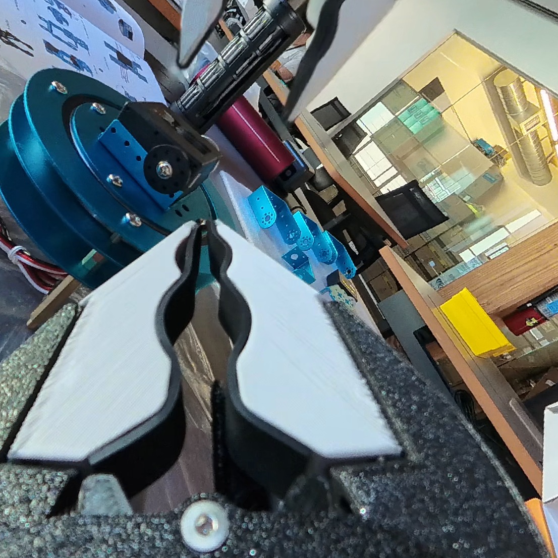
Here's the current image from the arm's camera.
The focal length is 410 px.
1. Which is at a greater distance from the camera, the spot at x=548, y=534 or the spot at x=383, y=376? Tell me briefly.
I'd go with the spot at x=548, y=534.
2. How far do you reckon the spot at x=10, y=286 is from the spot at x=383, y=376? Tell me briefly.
Just about 16.6 cm.
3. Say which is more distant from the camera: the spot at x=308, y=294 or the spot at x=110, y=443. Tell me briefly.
I think the spot at x=308, y=294.
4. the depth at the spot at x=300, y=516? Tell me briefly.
Roughly 5.5 cm from the viewpoint.
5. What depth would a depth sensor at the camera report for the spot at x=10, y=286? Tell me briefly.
That's 16.7 cm.
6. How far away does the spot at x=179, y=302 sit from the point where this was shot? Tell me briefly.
9.9 cm from the camera.
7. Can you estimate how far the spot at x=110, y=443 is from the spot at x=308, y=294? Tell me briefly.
Just about 5.6 cm.
